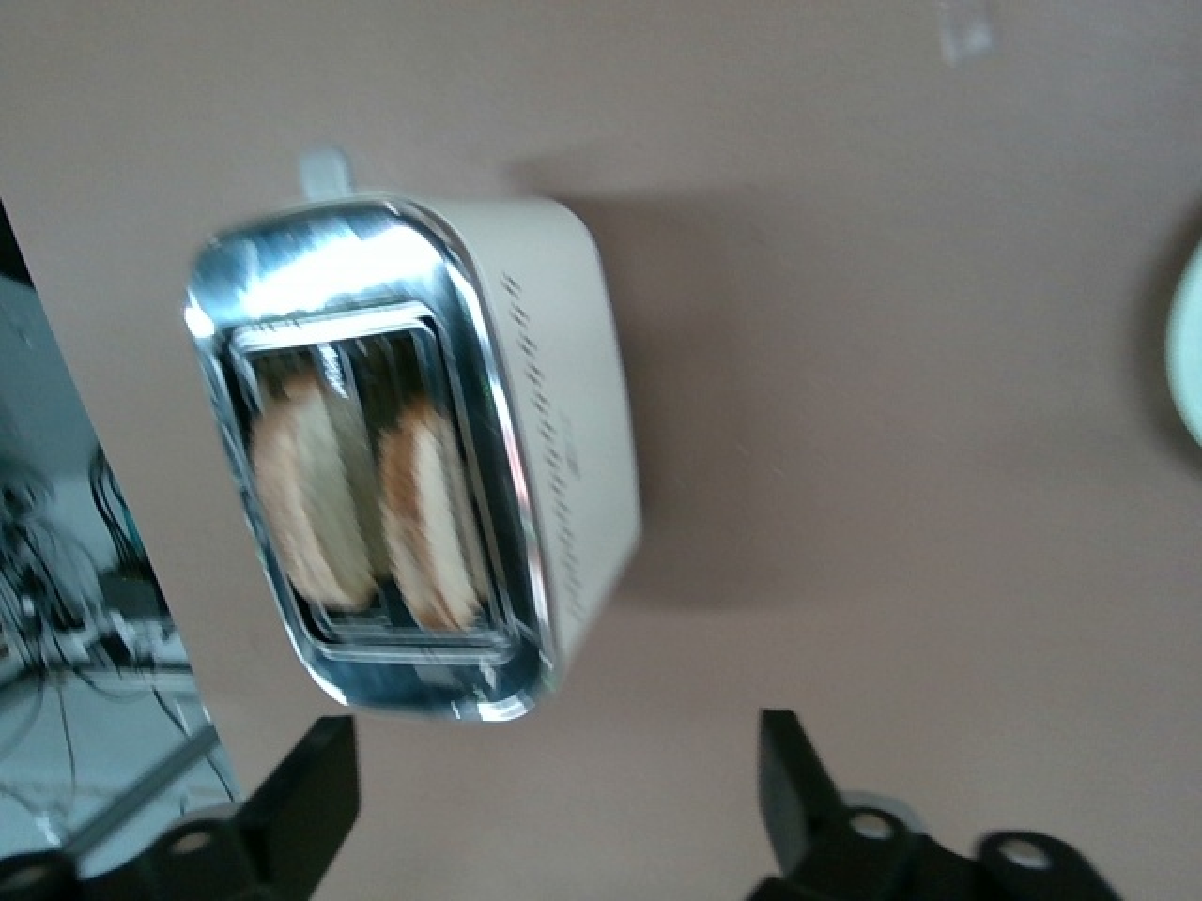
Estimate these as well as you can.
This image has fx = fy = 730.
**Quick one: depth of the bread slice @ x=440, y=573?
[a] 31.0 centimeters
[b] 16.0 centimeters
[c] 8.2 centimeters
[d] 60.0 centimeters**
[a]

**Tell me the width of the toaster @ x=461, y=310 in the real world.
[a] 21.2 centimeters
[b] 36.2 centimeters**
[a]

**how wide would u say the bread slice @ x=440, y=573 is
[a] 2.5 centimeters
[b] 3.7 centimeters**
[b]

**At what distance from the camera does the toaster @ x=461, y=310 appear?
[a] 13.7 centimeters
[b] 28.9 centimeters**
[b]

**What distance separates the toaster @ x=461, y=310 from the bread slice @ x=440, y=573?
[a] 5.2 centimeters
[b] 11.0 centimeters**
[b]

